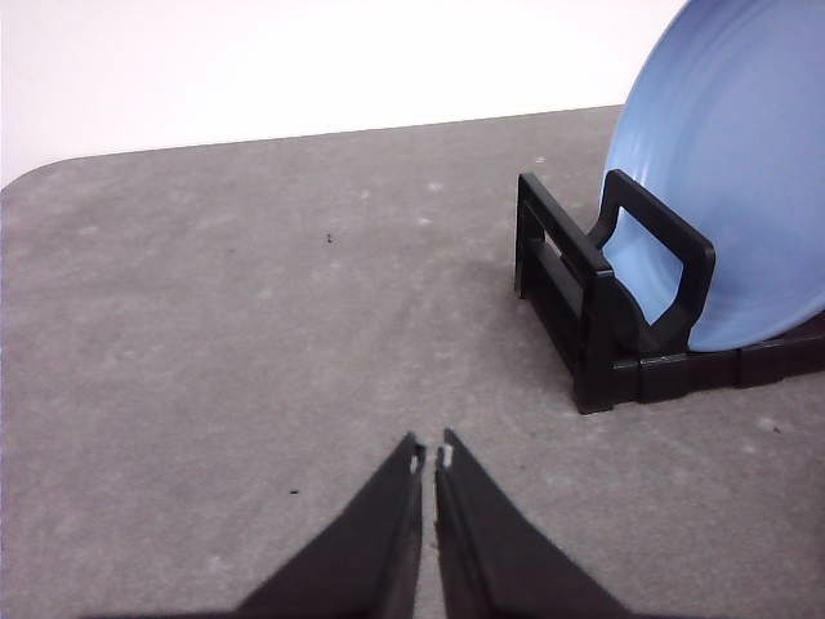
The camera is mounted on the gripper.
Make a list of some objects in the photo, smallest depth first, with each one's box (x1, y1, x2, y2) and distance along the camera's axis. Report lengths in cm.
1. black dish rack: [516, 170, 825, 414], 27.3 cm
2. light blue plate: [605, 0, 825, 351], 32.3 cm

